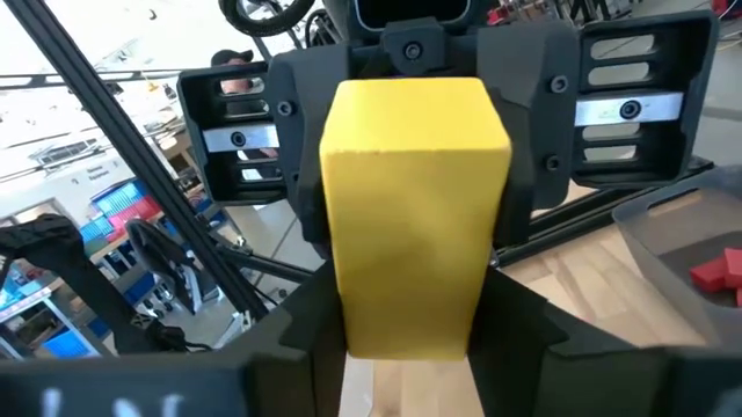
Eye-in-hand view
Question: How far away does the dark bin sit from the point where this was shot in cm?
Answer: The depth is 44.4cm.

Question: Is the width of the yellow block above 5cm? Write 1 for yes and 0 for no.
Answer: 0

Question: Determine the length of the yellow block. Answer in cm.
Answer: 6.6cm or so.

Question: The yellow block is how far from the camera in cm?
Answer: The depth is 6.0cm.

